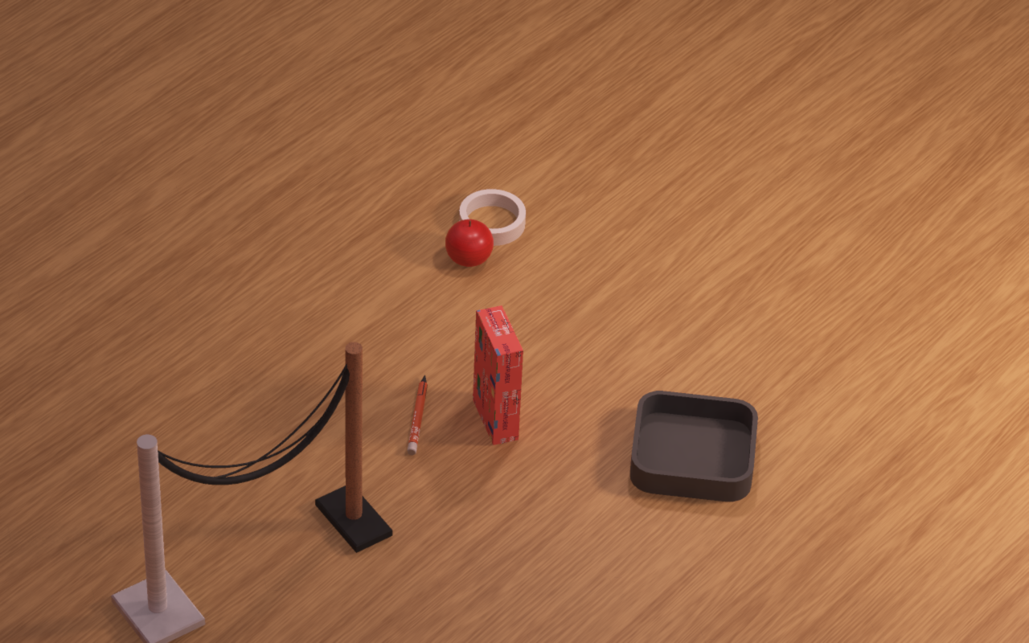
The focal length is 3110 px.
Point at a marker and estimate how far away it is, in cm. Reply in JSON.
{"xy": [417, 416], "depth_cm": 418.5}
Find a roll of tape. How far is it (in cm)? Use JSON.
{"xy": [501, 202], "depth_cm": 450.8}
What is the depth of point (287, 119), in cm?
463.9
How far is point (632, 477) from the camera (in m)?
4.123
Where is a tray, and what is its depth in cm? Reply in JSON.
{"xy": [694, 446], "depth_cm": 417.6}
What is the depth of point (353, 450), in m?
3.952
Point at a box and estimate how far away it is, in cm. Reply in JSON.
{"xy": [498, 374], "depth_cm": 407.7}
